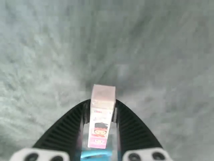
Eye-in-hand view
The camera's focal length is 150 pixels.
From this photo, how wide is the eraser at (102, 115) (mm)?
17
Work out how far the eraser at (102, 115) is from the camera's viewpoint. [mm]
113
